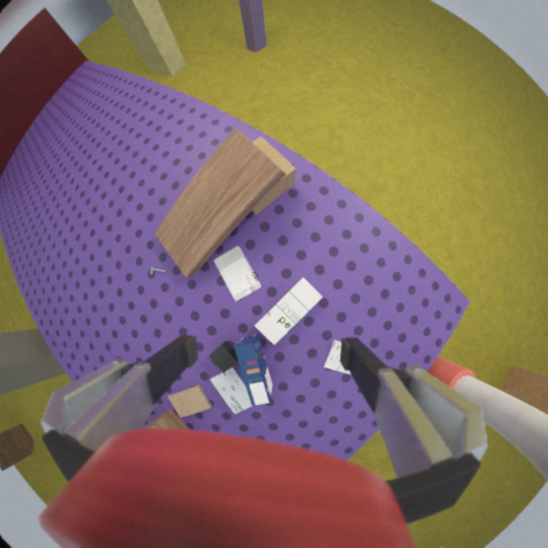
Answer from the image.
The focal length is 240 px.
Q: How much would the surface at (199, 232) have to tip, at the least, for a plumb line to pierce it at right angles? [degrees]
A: 21
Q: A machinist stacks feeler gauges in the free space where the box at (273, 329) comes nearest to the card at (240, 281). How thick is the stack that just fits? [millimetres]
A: 41
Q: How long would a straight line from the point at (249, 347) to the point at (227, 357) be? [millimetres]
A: 70
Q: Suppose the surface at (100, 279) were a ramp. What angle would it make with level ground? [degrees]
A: 0
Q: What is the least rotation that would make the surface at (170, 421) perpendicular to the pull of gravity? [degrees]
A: 90
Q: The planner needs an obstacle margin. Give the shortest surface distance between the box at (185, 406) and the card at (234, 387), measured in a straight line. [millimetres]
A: 27
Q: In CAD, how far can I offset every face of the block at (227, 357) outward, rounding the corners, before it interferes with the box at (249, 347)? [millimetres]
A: 14
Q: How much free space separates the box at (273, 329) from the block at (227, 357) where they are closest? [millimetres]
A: 64
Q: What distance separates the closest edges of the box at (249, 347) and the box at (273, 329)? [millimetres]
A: 10
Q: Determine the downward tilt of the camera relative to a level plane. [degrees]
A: 85
